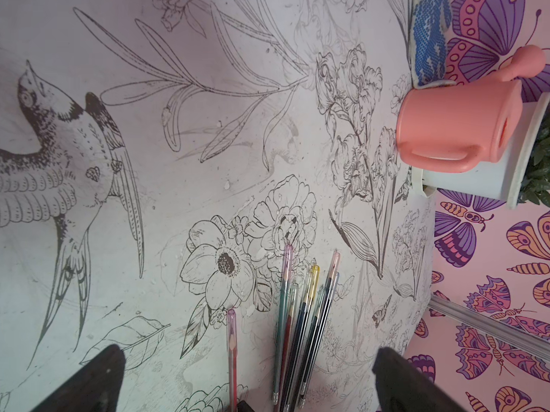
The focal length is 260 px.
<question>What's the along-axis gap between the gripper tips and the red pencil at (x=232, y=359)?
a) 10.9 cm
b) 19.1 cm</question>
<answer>a</answer>
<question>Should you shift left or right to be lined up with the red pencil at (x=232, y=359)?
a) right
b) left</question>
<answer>b</answer>
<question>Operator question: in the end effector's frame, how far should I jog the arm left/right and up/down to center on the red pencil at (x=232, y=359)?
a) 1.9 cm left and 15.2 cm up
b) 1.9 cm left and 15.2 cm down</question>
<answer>b</answer>
